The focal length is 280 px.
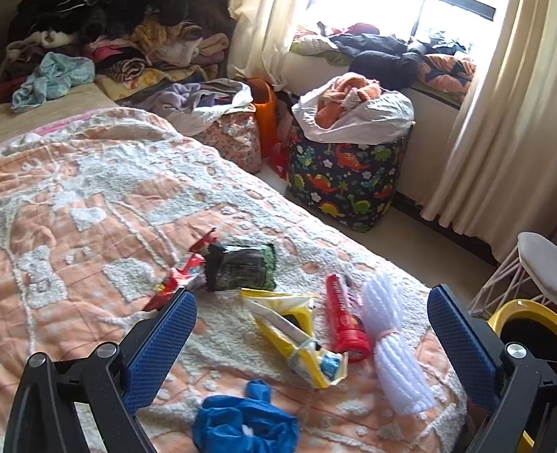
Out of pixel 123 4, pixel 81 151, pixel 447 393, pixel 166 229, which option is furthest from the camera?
pixel 123 4

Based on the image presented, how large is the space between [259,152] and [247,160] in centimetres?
12.9

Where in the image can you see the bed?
[55,253]

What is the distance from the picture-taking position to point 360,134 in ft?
3.21

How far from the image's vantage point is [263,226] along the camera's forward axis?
1.140 ft

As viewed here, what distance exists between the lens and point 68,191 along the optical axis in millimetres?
340

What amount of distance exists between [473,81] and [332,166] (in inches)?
29.02

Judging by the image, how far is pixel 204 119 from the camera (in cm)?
113.2

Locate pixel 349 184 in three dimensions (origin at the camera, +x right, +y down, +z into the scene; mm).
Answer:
(285, -169, 1116)

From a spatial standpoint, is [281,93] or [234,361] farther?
[281,93]

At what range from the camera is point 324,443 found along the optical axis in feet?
0.56

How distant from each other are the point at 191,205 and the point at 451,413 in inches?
15.48

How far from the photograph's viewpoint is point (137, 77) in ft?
4.00

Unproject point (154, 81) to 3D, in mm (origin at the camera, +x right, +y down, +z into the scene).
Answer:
(-692, -765, 1287)

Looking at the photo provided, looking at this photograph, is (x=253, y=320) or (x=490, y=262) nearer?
(x=253, y=320)

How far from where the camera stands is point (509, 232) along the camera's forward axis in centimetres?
102.0

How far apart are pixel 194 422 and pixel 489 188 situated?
1345 mm

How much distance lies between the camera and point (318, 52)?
4.561 feet
